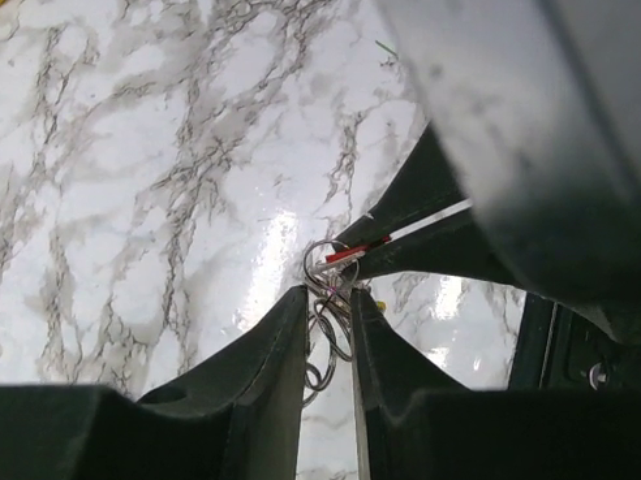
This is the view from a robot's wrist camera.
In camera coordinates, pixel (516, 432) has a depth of 3.1 cm.
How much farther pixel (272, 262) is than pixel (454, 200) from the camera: 35.6 cm.
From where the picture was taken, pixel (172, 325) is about 44.4 cm away.
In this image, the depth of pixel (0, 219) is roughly 46.0 cm.
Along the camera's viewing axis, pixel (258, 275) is 46.1 cm out.
